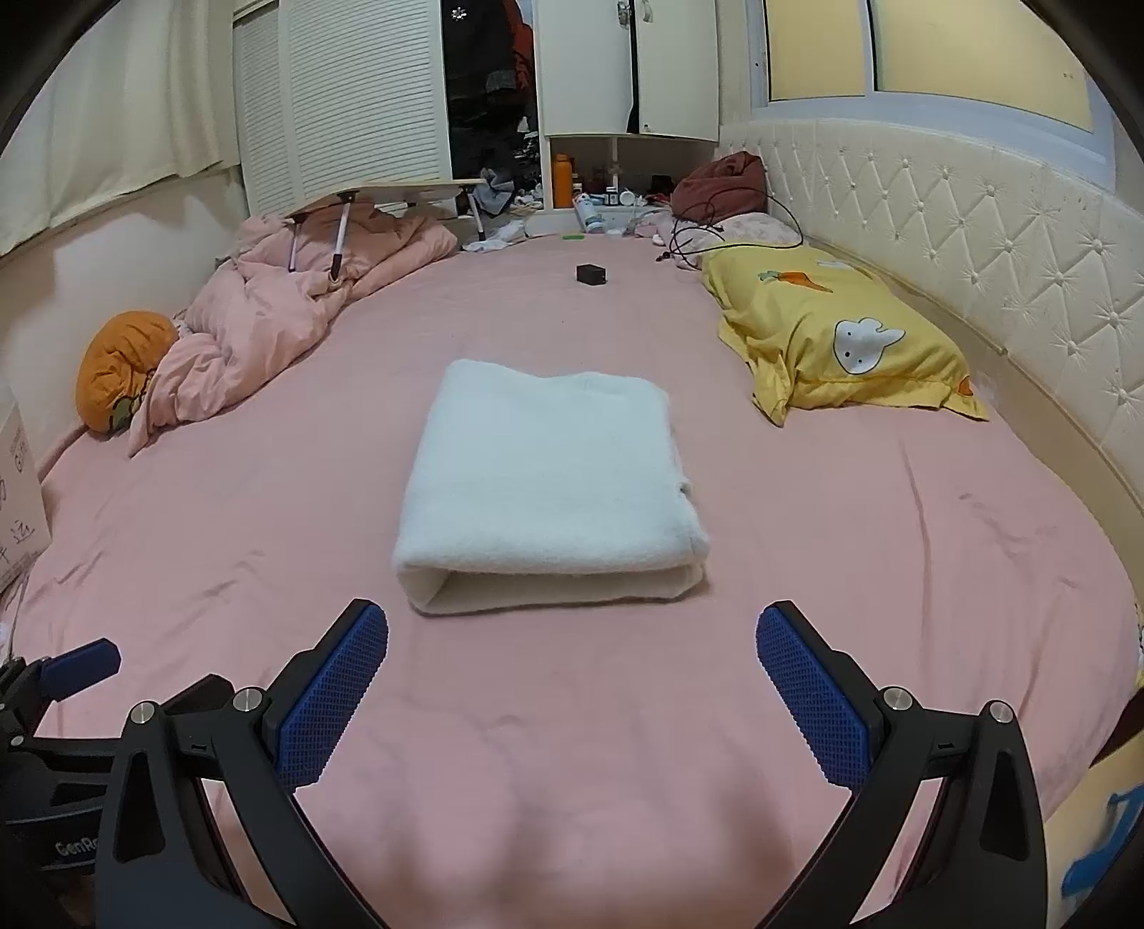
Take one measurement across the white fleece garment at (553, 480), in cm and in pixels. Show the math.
Actual size ~ 21.8 cm
Edges: (405, 491), (684, 472)
Size in pixels = sqrt((684 - 405)**2 + (491 - 472)**2) = 280 px
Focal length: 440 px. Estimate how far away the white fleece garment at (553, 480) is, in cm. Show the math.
Depth = focal length * actual size / size in pixels = 440 * 21.8 / 280 = 34.3 cm
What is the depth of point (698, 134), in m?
1.19
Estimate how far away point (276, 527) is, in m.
0.39
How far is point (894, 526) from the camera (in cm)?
33.9
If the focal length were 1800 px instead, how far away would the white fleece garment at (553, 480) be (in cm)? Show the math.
Depth = focal length * actual size / size in pixels = 1800 * 21.8 / 280 = 140.1 cm
